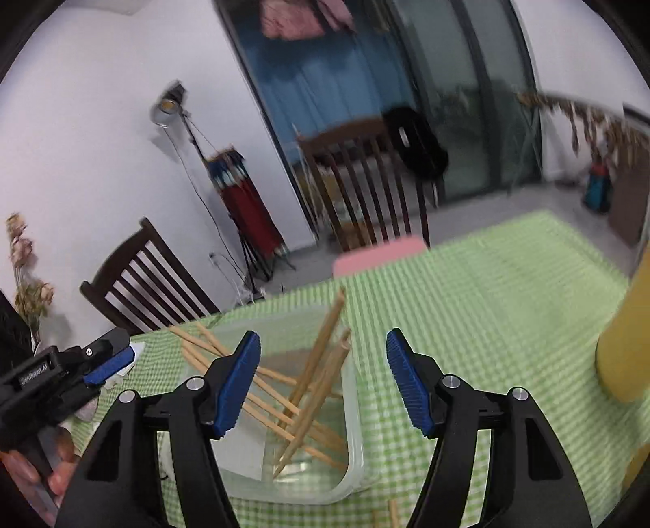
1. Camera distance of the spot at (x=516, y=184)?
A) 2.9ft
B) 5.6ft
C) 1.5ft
B) 5.6ft
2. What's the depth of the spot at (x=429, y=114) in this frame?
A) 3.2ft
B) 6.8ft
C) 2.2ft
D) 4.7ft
D) 4.7ft
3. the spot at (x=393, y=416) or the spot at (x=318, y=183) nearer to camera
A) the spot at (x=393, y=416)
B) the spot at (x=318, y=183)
A) the spot at (x=393, y=416)
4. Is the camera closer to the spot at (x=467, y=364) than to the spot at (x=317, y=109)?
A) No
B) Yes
B) Yes
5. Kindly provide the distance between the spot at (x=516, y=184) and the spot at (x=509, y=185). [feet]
0.3ft
